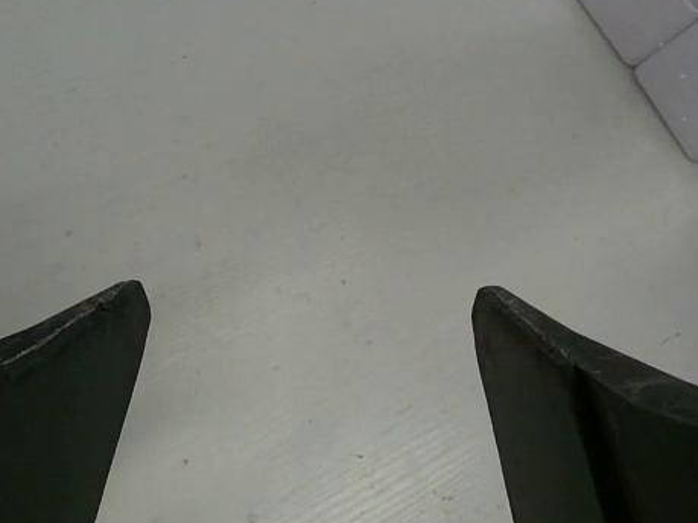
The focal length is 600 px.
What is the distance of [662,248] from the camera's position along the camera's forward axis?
1.453ft

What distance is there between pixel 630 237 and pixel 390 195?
7.32 inches

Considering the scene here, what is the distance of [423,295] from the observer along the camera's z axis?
37.5 cm

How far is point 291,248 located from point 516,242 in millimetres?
155

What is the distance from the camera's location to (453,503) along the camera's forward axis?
347 mm

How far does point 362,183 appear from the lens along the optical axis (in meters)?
0.383

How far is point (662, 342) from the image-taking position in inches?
16.57

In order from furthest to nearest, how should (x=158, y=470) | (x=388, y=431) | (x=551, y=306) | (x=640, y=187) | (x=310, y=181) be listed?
(x=640, y=187) > (x=551, y=306) > (x=310, y=181) > (x=388, y=431) > (x=158, y=470)

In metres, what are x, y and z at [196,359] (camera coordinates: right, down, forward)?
(-0.083, 0.053, 0.325)

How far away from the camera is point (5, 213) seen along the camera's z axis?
1.028 ft

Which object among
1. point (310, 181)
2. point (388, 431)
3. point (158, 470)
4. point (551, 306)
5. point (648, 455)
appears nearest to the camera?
point (648, 455)

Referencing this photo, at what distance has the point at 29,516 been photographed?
0.094m

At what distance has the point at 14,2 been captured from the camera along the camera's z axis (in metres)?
0.344

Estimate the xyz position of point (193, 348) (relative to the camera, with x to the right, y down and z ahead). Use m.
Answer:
(-0.085, 0.047, 0.326)

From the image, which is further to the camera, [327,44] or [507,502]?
[327,44]

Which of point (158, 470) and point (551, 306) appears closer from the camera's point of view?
point (158, 470)

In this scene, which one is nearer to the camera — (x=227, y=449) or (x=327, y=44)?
(x=227, y=449)

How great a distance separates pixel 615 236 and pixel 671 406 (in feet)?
1.281

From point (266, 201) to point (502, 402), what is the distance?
0.256 metres

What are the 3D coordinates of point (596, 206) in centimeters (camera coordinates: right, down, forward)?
(17.9, -4.0, 43.5)

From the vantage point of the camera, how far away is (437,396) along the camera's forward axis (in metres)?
0.361

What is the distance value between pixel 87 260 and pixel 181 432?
0.105m

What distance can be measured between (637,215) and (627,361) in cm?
39.1
